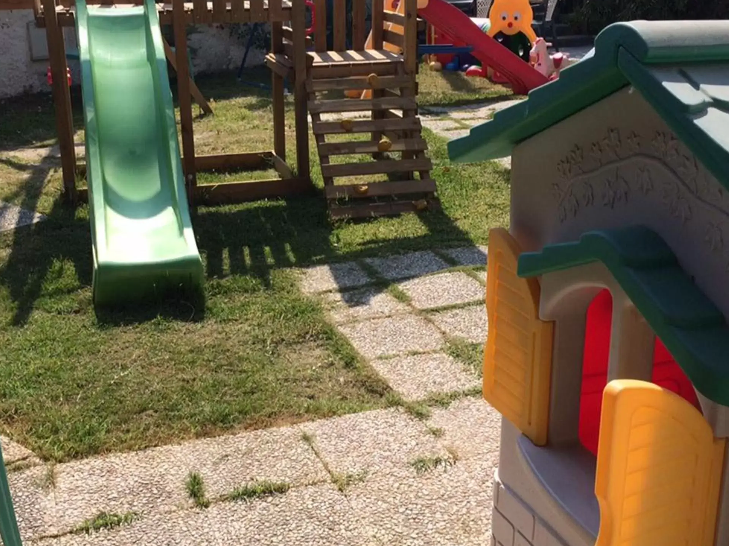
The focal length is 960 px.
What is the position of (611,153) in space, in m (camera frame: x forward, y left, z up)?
(2.21, -0.56, 0.27)

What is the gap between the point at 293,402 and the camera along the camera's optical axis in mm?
4030

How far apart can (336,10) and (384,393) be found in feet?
14.2

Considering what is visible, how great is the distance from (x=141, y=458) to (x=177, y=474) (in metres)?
0.20

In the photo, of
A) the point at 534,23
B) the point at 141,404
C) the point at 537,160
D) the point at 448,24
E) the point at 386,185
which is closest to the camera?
the point at 537,160

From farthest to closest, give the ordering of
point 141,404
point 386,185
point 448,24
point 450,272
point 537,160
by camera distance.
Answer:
point 448,24 → point 386,185 → point 450,272 → point 141,404 → point 537,160

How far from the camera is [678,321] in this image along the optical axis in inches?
73.4

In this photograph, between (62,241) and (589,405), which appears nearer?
(589,405)

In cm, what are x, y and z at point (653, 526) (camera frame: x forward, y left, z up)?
(196, -58, -51)

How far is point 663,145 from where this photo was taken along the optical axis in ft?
6.66

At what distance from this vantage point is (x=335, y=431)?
3793 millimetres

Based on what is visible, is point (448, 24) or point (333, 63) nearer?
point (333, 63)

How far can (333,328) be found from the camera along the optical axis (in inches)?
189

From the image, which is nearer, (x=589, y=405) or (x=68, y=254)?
(x=589, y=405)

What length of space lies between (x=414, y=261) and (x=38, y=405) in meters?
2.54

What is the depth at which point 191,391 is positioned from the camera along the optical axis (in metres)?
4.11

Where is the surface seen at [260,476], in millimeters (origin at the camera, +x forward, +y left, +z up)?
(3479, 377, -739)

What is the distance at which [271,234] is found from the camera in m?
6.28

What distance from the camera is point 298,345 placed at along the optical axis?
4614 millimetres

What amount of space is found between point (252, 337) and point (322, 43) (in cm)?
361

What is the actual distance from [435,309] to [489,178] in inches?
111

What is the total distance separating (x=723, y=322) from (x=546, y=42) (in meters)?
12.8

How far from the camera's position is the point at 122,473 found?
3500 mm
